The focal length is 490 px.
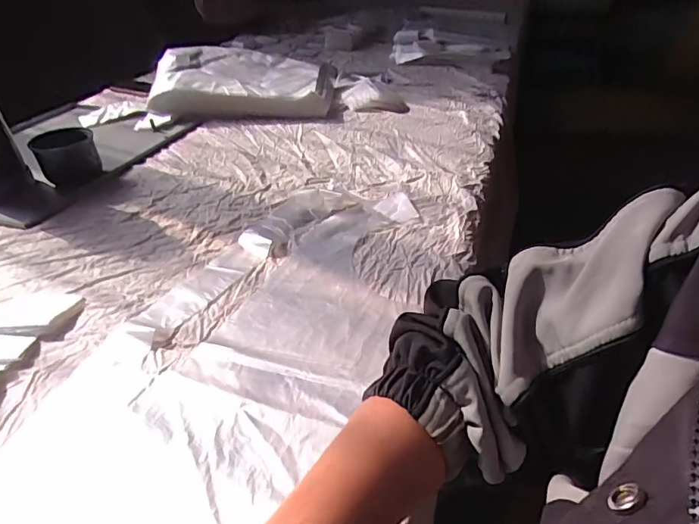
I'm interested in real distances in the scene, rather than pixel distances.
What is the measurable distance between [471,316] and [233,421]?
246 mm

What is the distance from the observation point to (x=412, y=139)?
91.6 centimetres

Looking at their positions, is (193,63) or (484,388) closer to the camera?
(484,388)

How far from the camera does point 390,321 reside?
51.7cm

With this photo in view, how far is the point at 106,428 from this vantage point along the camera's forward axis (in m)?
0.444

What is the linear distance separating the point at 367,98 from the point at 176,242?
57.6cm

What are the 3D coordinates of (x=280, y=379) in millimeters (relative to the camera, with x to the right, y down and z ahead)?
(-65, 112, 473)

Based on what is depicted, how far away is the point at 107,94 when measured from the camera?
3.916 feet

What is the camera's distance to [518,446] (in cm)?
28.3

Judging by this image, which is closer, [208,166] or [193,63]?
[208,166]

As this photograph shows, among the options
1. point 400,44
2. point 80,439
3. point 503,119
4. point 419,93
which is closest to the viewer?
point 80,439

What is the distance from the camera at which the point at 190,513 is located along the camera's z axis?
0.377m

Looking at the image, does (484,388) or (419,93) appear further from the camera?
(419,93)

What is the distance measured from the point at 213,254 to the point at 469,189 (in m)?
0.393

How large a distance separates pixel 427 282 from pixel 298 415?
232 millimetres

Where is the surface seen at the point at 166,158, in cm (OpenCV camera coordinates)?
(-32.3, -18.4, 89.3)

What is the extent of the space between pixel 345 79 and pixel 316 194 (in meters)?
0.539

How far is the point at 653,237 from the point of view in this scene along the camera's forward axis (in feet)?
0.768

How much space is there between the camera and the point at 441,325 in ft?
0.962

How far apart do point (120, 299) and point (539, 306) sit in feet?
1.589

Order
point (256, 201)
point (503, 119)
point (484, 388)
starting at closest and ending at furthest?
point (484, 388) < point (256, 201) < point (503, 119)

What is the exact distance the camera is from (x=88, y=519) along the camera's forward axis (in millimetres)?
371

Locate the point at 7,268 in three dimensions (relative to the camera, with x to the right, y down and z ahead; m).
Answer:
(-0.424, 0.008, 0.641)
